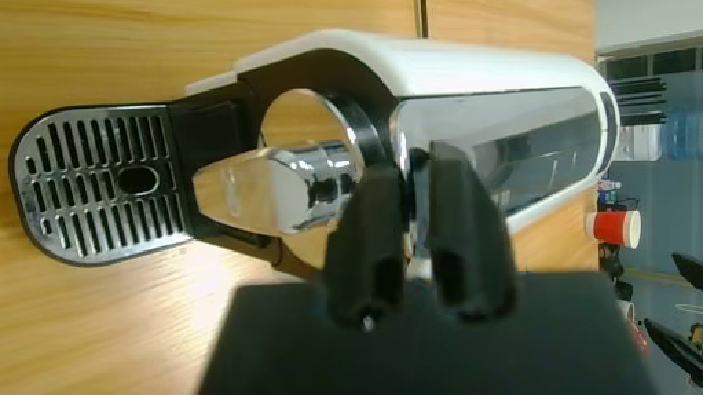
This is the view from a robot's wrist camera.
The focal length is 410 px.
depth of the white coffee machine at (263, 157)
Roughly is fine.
129 mm
